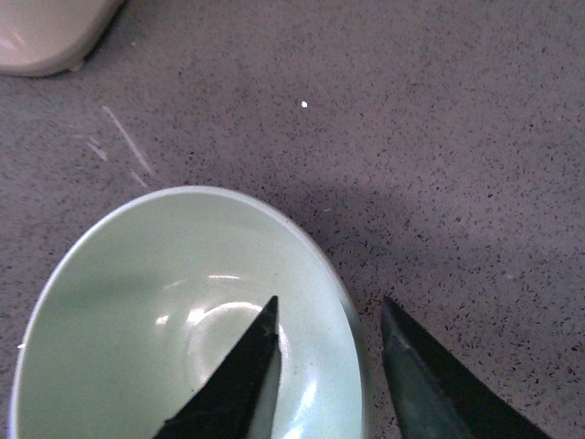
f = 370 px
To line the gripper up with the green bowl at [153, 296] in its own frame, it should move 7.0 cm to the left and 3.8 cm down.
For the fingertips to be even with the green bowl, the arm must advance 4.6 cm.
